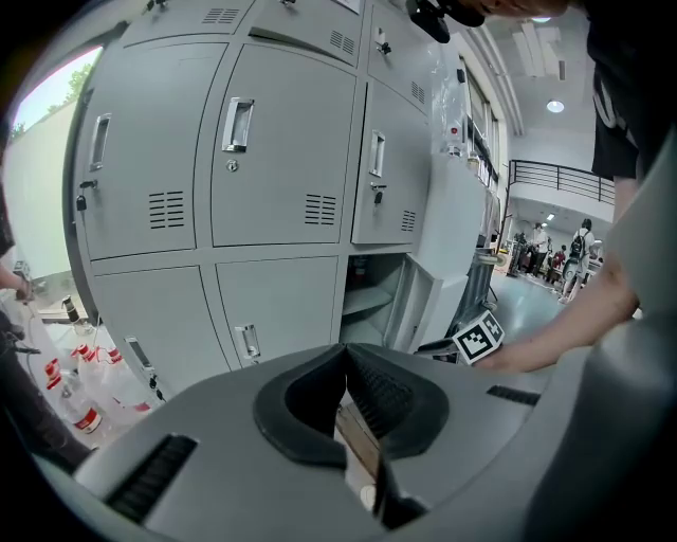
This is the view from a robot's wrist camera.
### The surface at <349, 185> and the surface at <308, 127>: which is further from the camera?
It's the surface at <349, 185>.

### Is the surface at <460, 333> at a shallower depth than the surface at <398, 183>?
yep

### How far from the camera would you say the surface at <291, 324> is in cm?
Around 37.7 cm.

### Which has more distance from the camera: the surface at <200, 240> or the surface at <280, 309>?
The surface at <280, 309> is the more distant one.

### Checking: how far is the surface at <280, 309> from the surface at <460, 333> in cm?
~38.3 cm

